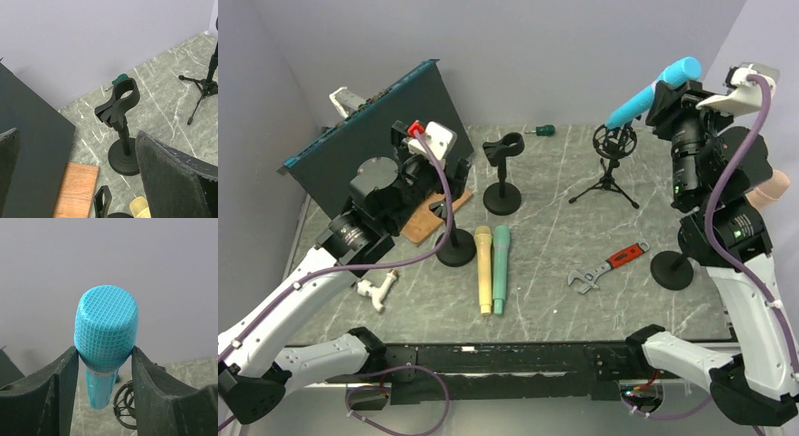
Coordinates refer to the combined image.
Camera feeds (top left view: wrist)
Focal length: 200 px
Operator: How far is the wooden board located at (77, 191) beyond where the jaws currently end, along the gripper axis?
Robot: Estimated 0.074 m.
